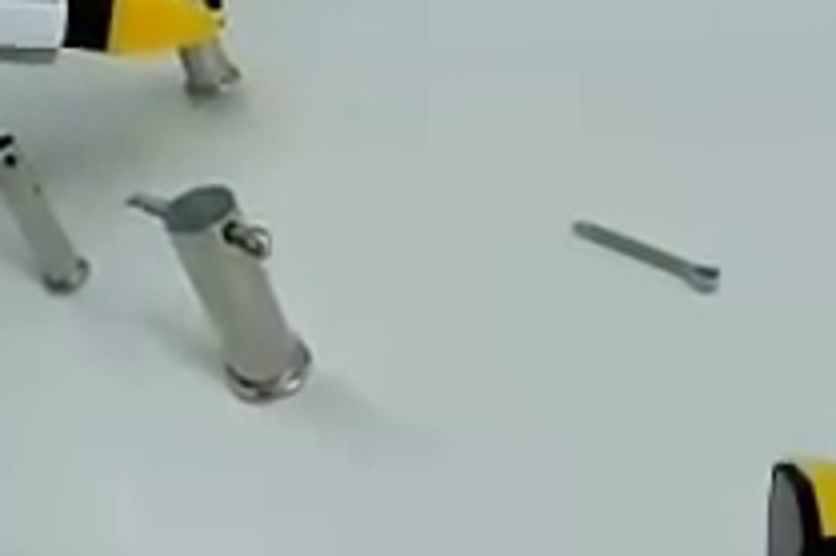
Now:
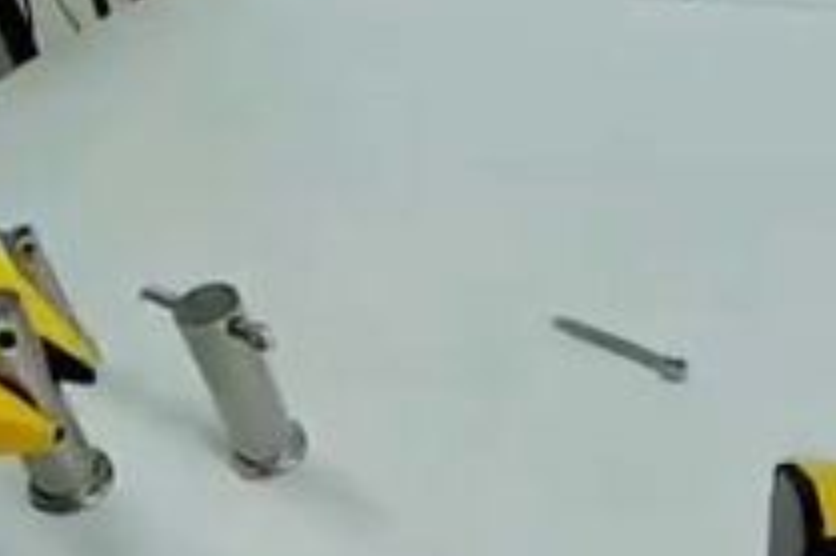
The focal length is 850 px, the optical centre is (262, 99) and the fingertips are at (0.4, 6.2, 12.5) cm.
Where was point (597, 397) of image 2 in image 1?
[614, 307]
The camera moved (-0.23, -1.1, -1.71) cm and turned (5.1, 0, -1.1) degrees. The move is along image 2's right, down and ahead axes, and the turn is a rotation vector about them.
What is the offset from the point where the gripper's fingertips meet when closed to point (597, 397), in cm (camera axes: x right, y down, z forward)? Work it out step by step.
Same point in image 1: (614, 307)
Lens distortion: too large to triangulate
Depth by eye ≈ 23.2 cm
Right of the camera ≈ 10.1 cm
Down from the camera ≈ 9.0 cm
Offset = (right, down, depth) - fingertips = (10.1, 9.0, 23.2) - (0.4, 6.2, 12.5) = (9.7, 2.8, 10.7) cm
Would closing now pinch that exact spot? no
